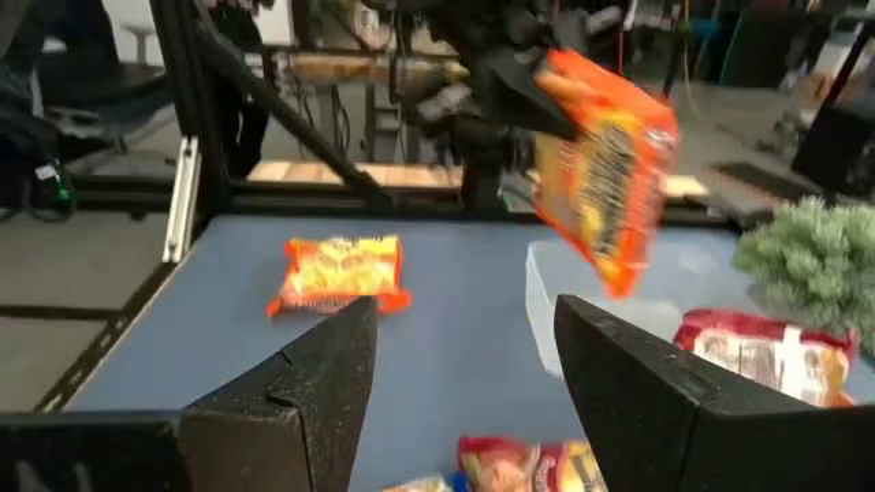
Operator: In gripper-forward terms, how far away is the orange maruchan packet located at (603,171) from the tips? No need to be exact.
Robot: 7in
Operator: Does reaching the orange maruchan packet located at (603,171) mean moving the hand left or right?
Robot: Right
